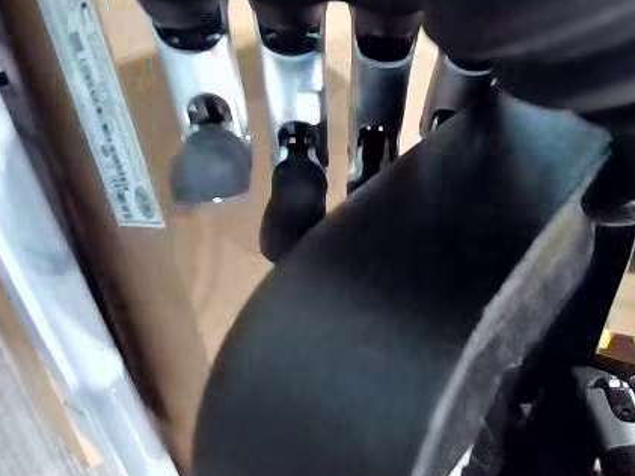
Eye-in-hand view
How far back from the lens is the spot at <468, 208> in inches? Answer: 3.5 inches
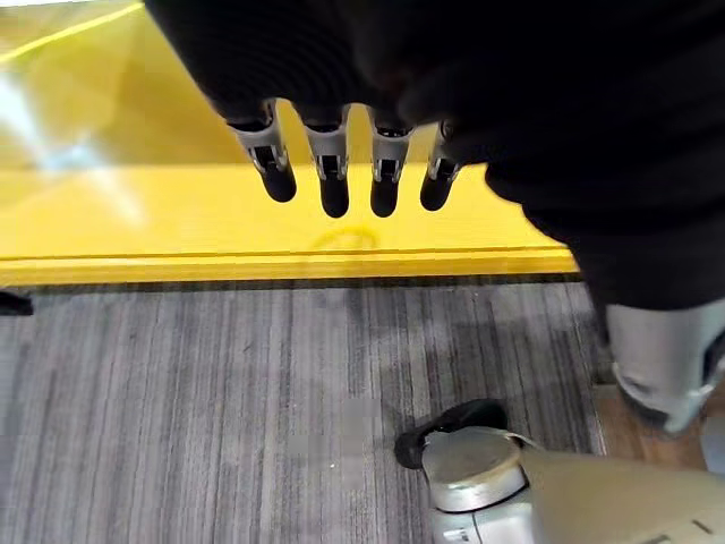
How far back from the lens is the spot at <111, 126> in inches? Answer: 17.6 inches
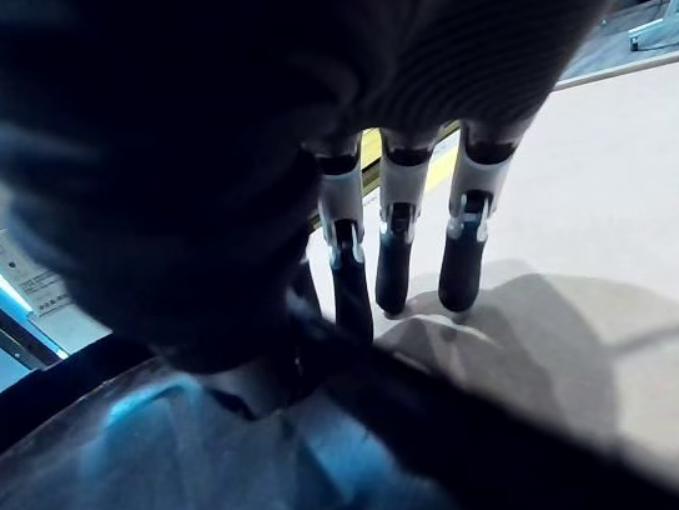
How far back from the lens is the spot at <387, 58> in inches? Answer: 2.7 inches
